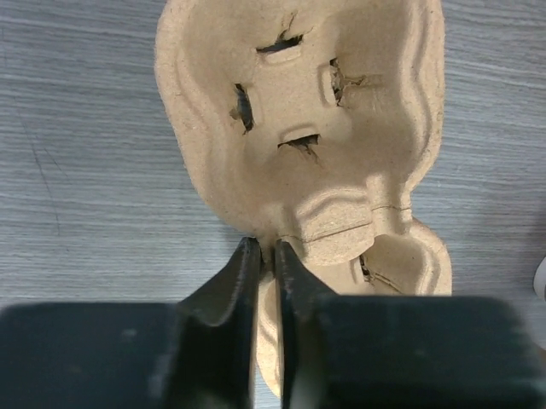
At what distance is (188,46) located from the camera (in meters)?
0.113

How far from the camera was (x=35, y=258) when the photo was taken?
18.7cm

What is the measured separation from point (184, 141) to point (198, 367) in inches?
3.73

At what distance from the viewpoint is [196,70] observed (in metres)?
0.118

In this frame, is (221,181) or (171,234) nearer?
(221,181)

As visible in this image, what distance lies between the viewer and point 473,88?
0.196m

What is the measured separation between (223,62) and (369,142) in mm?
72

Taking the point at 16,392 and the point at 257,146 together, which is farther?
the point at 257,146

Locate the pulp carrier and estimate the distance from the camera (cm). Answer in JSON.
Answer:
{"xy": [299, 111], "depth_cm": 16.2}

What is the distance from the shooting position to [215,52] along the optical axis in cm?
13.1

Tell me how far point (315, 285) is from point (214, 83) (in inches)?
3.37

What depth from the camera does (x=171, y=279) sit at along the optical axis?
206mm

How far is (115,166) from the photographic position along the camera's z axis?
17.7 centimetres

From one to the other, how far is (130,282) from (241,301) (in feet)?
0.484

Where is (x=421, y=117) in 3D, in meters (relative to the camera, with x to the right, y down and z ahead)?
(0.058, -0.035, 0.132)

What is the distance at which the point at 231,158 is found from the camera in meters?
0.127

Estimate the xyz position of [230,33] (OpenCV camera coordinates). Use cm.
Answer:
(-1.7, -6.8, 13.0)

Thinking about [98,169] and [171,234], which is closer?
[98,169]
